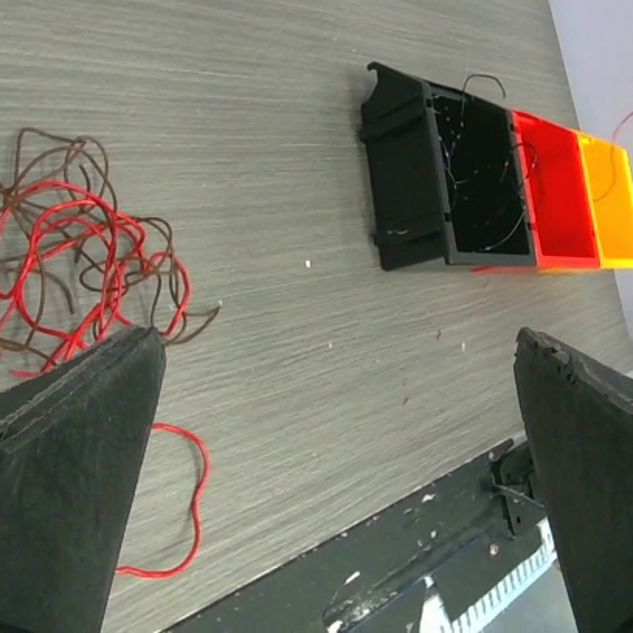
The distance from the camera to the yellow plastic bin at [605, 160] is 69.6 cm.
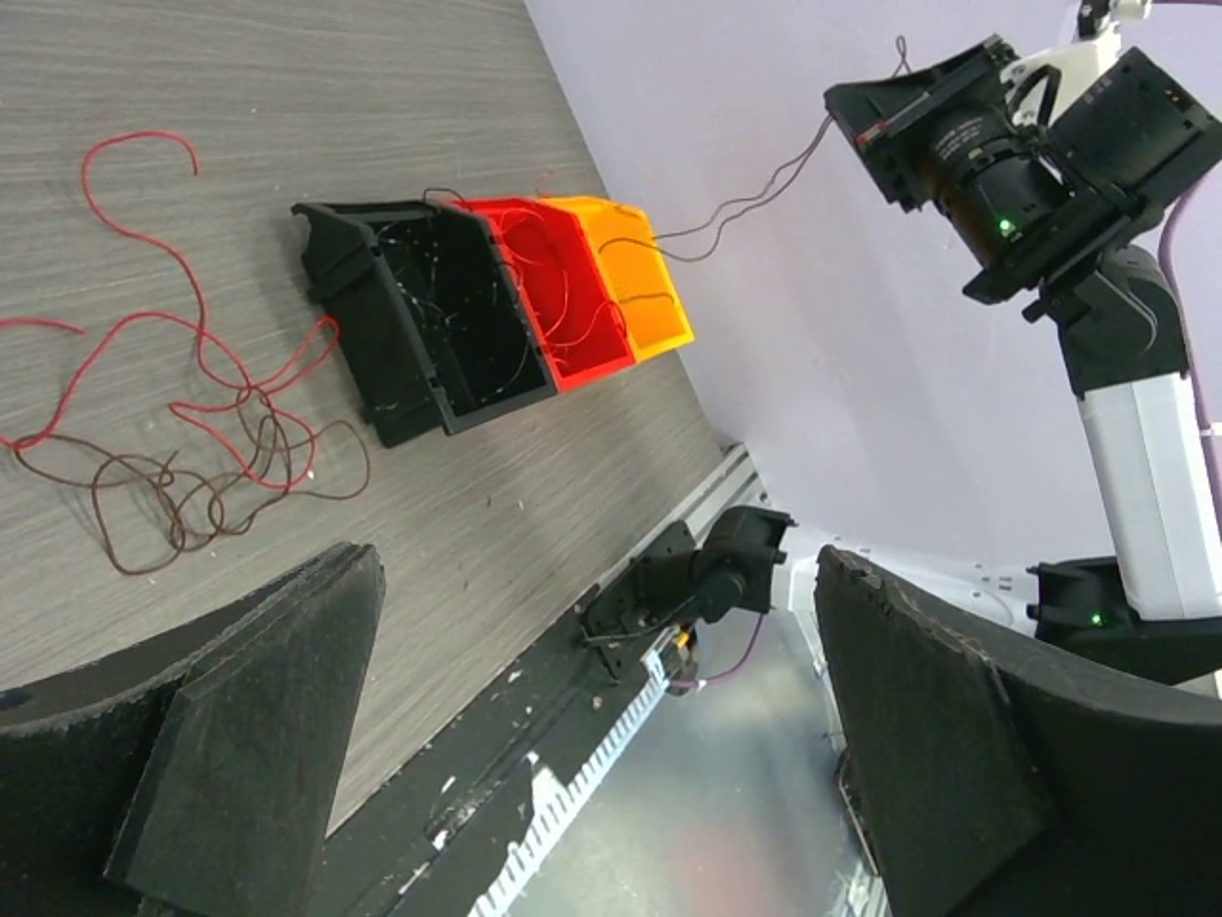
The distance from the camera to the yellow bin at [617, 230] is 75.1 cm.
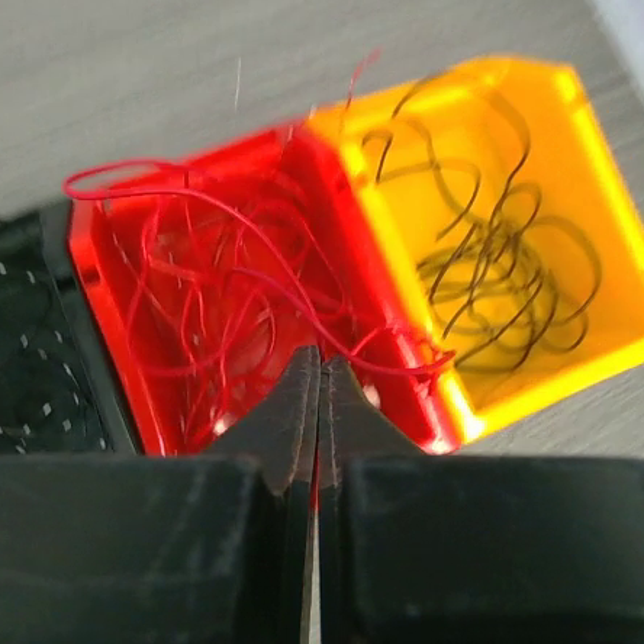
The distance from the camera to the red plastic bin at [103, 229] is 25.6 cm.
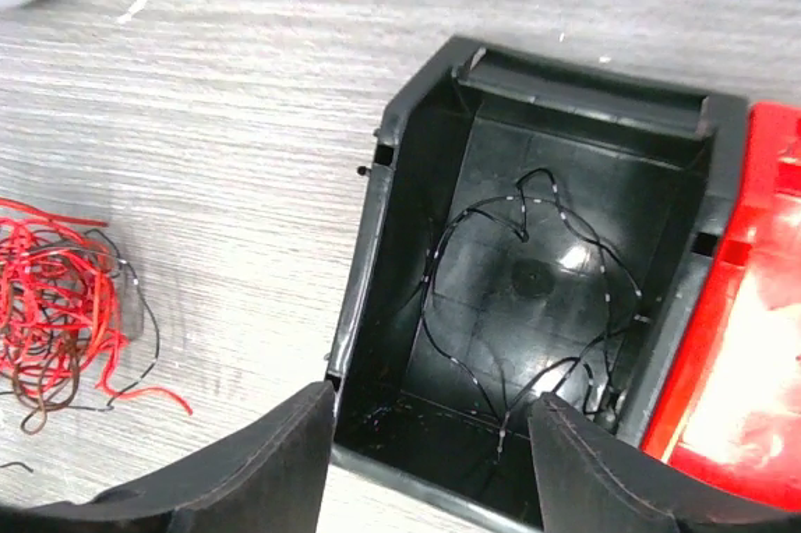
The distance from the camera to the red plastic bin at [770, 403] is 24.1 cm.
